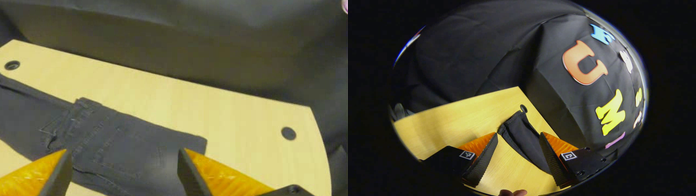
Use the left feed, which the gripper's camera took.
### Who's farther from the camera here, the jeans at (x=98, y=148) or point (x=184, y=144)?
point (x=184, y=144)

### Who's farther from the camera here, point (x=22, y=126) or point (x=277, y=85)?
point (x=277, y=85)

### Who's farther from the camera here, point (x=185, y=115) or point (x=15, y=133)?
point (x=185, y=115)

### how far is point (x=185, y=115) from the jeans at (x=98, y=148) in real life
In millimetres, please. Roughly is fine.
234

